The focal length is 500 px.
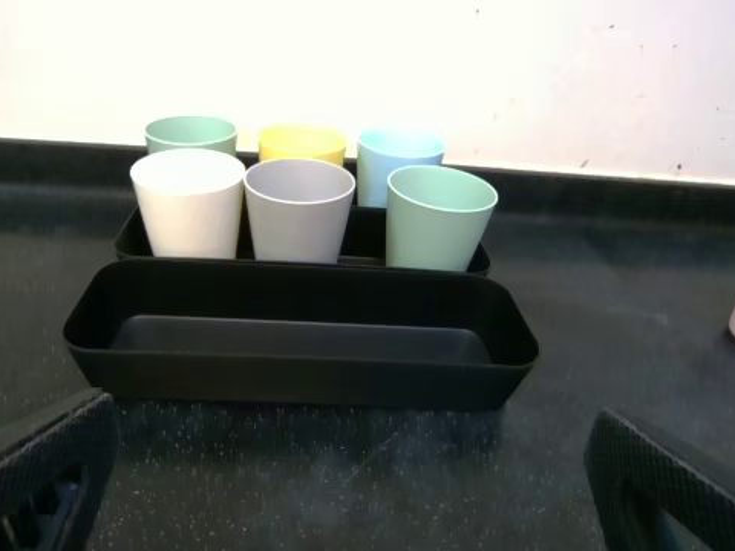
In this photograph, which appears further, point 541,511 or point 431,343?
point 431,343

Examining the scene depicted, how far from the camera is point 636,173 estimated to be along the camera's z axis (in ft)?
1.75

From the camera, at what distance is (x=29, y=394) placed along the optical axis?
0.27 meters

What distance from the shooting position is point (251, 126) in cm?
48.1

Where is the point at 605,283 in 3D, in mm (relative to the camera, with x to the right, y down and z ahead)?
(201, 7, 439)

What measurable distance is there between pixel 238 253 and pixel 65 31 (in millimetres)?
272

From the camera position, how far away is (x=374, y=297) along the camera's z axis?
0.34 metres

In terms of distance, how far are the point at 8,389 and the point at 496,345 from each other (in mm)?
297

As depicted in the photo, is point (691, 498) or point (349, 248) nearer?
point (691, 498)

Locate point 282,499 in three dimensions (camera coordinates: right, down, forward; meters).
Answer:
(-0.041, 0.108, 0.235)

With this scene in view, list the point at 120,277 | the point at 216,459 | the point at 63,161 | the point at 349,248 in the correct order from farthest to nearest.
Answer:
1. the point at 63,161
2. the point at 349,248
3. the point at 120,277
4. the point at 216,459

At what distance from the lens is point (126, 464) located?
23.9 centimetres

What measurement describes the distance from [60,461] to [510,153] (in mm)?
498

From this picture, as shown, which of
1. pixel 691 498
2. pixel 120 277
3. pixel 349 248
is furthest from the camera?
pixel 349 248

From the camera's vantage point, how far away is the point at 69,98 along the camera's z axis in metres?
0.46

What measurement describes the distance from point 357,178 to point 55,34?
0.30m

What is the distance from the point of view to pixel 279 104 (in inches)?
18.61

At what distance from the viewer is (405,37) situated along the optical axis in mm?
445

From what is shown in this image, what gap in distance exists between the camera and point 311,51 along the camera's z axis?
44.7 cm

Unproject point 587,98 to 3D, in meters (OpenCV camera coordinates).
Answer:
(0.204, -0.165, 0.480)

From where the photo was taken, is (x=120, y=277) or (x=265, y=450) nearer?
(x=265, y=450)

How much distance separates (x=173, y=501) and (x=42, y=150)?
0.41m

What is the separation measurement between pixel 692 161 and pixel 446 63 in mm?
275
